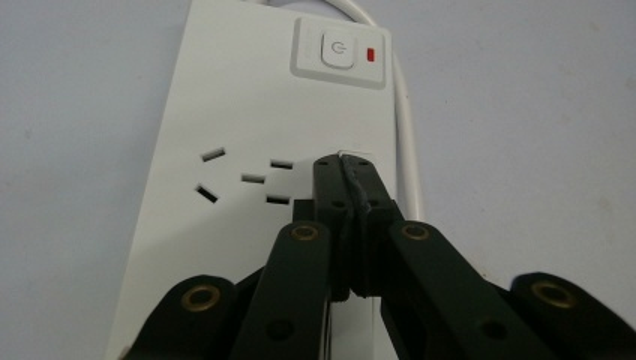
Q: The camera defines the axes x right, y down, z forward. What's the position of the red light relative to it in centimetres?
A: (2.1, -5.4, 13.3)
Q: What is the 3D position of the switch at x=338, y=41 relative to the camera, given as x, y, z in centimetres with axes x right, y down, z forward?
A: (0.8, -5.6, 13.1)
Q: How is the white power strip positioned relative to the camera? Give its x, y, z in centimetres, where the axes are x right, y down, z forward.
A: (-1.7, -2.7, 12.0)
